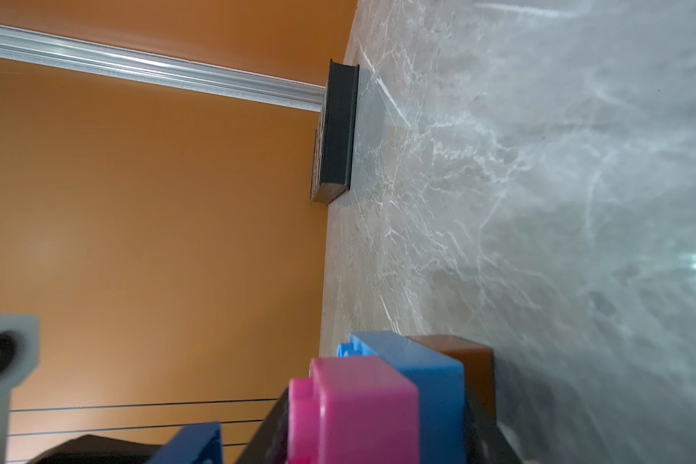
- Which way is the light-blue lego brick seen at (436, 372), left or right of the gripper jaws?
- Right
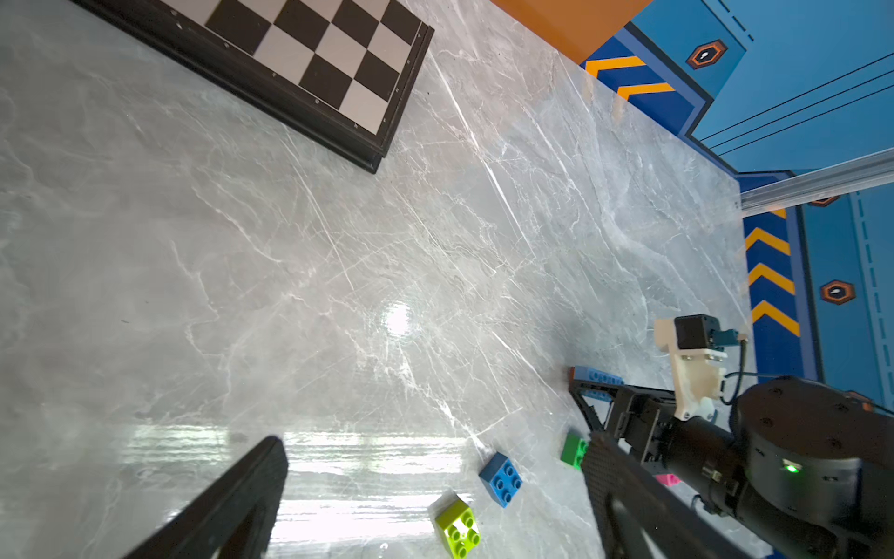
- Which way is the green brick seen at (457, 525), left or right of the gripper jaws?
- Right
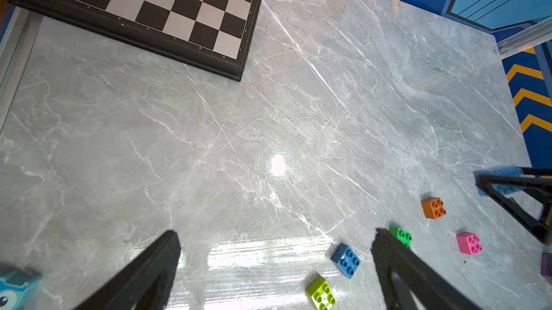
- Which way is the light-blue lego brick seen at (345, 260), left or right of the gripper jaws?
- Right
